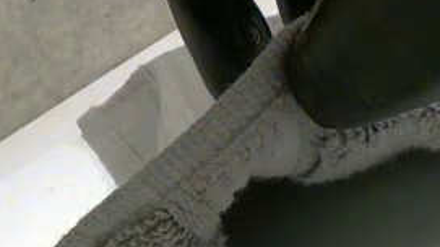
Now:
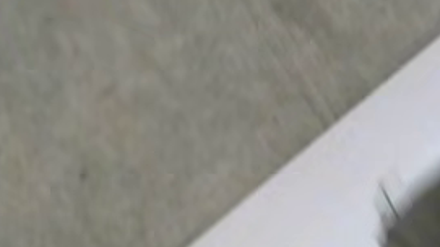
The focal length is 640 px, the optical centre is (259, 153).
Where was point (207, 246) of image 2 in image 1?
[129, 66]
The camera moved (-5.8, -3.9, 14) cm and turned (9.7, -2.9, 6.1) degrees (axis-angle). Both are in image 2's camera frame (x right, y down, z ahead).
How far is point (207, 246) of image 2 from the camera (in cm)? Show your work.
In image 1: (129, 66)
Lens distortion: small
With the camera's turn undone = (129, 66) rotated by (-9.7, 2.9, -6.1) degrees = (161, 187)
Disparity in y = 187 − 246 = -59 px
Pixels from centre = 187 − 153 = 34 px
Depth = (focal length × move down − pixels from centre × move ahead) / disparity = (640 × (-3.9) − 34 × 14) / (-59) = (-2496 − 476) / (-59) = -2972 / (-59) = 50.4 cm
